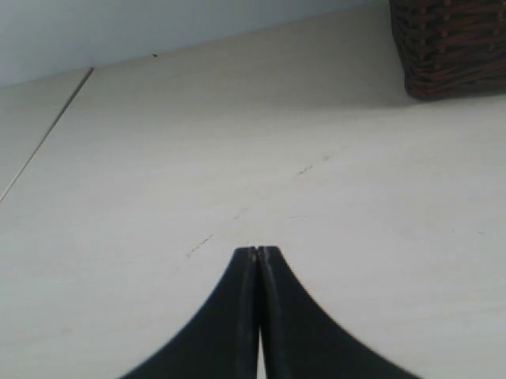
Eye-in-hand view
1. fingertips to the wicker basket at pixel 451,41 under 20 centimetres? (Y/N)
N.
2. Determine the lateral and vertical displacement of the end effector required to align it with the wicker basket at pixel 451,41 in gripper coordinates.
Right 17.6 centimetres / up 5.8 centimetres.
